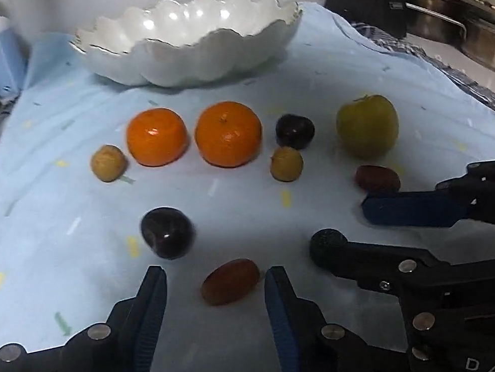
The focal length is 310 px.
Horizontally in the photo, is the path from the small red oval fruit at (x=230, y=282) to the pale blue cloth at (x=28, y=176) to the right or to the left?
left
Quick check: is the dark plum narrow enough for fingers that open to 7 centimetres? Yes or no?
yes
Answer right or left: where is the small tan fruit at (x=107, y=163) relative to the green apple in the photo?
left
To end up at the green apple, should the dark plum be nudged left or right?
right
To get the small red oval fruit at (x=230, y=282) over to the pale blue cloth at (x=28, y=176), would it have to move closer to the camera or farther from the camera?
farther
